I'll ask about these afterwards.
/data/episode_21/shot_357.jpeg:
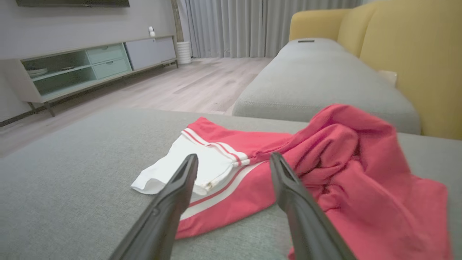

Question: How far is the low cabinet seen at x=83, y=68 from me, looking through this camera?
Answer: Approx. 1.76 meters

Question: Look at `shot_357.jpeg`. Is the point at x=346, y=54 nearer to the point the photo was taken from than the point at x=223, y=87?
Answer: Yes

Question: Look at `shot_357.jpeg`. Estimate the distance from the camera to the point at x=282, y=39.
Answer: Approx. 3.19 meters

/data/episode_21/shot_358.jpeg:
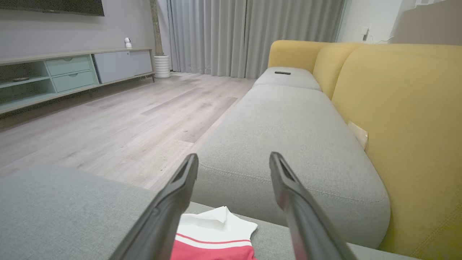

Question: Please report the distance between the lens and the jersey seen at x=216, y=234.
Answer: Approx. 0.28 meters

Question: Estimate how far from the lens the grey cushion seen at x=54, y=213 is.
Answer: Approx. 0.30 meters

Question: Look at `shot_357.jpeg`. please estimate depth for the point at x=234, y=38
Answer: Approx. 3.46 meters

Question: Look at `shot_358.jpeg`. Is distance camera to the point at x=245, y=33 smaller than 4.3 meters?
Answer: Yes

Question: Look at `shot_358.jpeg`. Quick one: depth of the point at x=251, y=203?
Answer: Approx. 0.47 meters

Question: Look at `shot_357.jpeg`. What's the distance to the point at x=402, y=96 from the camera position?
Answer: Approx. 0.53 meters

